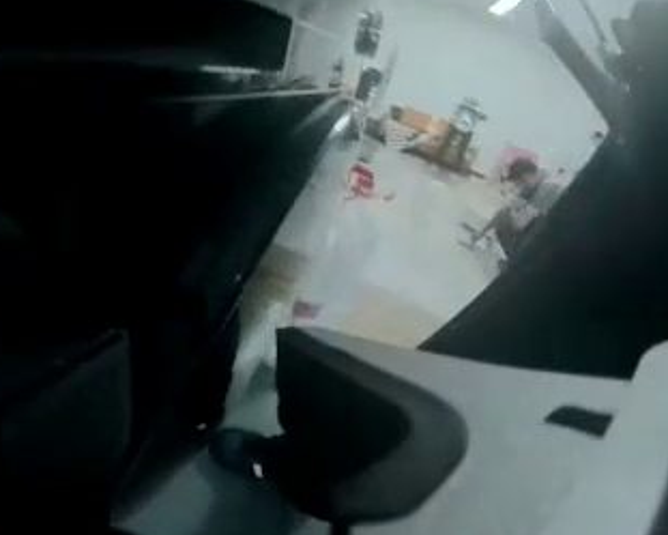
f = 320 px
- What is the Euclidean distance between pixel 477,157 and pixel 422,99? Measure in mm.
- 1422 millimeters.
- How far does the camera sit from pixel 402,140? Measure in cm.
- 600.9 centimeters.
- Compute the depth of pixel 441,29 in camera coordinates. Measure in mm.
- 4761 millimeters.
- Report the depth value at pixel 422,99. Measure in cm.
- 557.6 centimeters.
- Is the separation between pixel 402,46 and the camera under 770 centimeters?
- Yes.
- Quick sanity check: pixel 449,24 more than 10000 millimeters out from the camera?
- No.
